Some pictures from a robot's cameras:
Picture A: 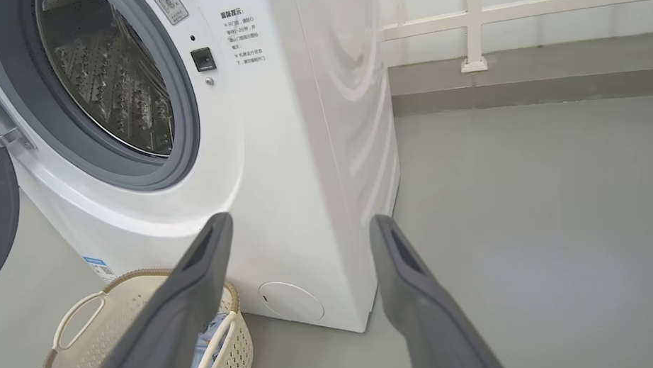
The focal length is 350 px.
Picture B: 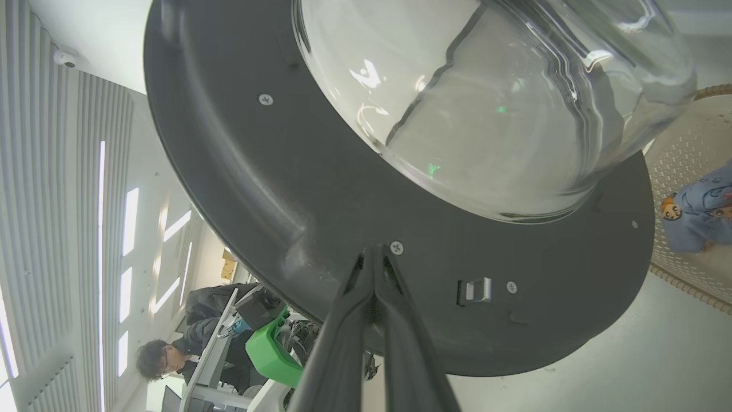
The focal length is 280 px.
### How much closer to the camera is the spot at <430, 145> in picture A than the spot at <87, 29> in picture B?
541mm

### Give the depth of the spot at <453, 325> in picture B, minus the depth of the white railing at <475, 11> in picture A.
-875mm

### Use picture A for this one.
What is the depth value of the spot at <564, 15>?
1033mm

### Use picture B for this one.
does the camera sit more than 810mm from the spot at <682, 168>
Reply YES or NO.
NO

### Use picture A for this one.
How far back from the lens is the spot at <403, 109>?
1071mm

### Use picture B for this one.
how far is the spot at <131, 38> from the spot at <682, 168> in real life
2204mm

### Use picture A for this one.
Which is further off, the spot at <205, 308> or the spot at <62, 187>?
The spot at <62, 187>

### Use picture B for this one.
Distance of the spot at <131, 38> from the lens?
1469mm

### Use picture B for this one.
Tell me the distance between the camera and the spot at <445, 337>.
101mm

